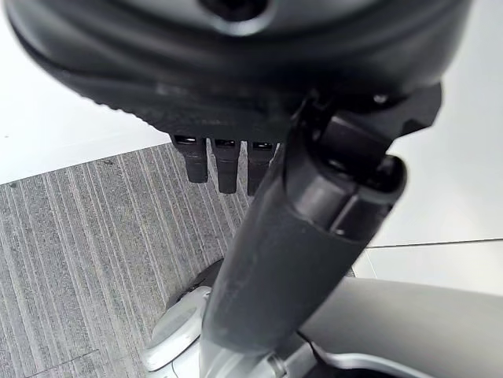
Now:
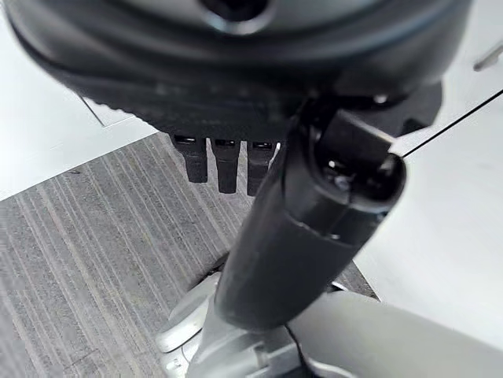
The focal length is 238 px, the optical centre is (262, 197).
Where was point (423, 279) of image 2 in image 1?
hidden
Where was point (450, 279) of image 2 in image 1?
hidden
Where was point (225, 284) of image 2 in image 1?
on the gripper
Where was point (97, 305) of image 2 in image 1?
[106, 305]
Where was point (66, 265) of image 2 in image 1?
[81, 258]
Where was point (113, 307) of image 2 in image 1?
[121, 309]
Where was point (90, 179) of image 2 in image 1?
[122, 172]
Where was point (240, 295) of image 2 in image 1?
on the gripper
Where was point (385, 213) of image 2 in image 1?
on the gripper
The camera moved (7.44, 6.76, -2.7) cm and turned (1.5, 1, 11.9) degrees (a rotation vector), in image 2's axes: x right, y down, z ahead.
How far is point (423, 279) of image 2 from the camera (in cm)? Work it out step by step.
Same point in image 1: hidden, so can't triangulate
Estimated depth ≈ 53.5 cm
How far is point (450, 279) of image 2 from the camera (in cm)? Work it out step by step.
Same point in image 1: hidden, so can't triangulate
Estimated depth ≈ 45.8 cm
